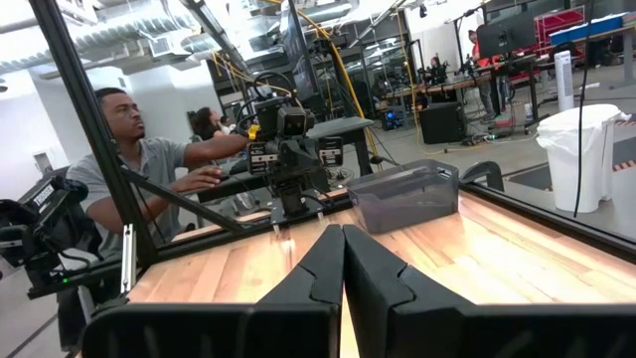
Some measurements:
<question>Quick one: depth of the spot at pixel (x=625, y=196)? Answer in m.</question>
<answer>I'd say 2.07m.</answer>
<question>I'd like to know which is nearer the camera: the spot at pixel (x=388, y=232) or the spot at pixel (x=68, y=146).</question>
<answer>Looks like the spot at pixel (x=388, y=232).</answer>
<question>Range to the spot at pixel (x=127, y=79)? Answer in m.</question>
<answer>Depth: 4.54m.</answer>
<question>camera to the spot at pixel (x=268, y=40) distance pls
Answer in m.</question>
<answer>4.32m.</answer>
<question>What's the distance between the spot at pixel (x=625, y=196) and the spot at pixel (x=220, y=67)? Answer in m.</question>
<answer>I get 4.60m.</answer>
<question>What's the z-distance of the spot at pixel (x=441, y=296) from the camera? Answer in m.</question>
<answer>It's roughly 0.06m from the lens.</answer>
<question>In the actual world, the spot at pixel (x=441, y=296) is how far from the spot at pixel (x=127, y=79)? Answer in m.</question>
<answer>Just about 5.44m.</answer>
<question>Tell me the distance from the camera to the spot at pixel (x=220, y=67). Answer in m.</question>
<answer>It's 4.64m away.</answer>
